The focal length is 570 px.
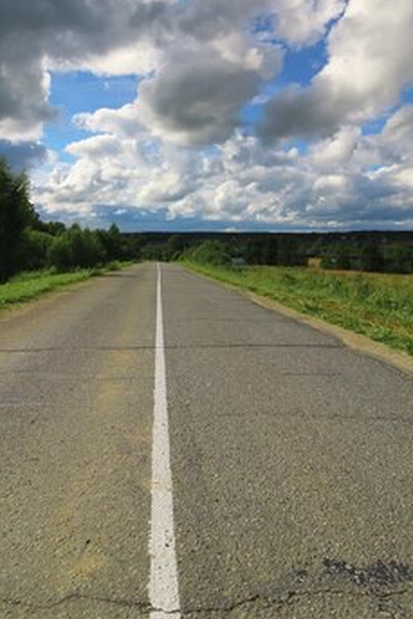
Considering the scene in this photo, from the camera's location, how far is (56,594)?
2994mm

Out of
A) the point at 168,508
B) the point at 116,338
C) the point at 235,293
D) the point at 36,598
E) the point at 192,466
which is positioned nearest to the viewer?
the point at 36,598

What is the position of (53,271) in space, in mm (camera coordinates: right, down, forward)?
(-13524, -3340, 49165)

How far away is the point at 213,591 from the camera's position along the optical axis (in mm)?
3079

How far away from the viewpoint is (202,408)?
634 cm

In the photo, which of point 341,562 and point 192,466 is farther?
point 192,466

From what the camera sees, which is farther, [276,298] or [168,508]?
[276,298]

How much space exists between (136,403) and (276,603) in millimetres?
3748

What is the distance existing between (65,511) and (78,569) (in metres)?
0.71

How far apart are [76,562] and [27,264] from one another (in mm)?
45022

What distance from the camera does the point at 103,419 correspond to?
19.4ft

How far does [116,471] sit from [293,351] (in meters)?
5.90

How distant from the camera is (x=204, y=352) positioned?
387 inches

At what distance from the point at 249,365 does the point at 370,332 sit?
4.60 meters

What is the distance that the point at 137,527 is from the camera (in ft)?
12.1

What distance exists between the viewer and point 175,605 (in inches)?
116

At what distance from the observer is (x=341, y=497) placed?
424 cm

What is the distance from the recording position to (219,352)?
9.88 metres

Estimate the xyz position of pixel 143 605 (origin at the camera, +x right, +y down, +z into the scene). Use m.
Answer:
(-0.31, 1.37, 2.94)

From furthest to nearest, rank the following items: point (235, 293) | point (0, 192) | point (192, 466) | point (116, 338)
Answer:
point (0, 192) → point (235, 293) → point (116, 338) → point (192, 466)

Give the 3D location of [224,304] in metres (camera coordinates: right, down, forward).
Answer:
(0.60, -0.25, 20.20)

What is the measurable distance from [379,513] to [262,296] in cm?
2048
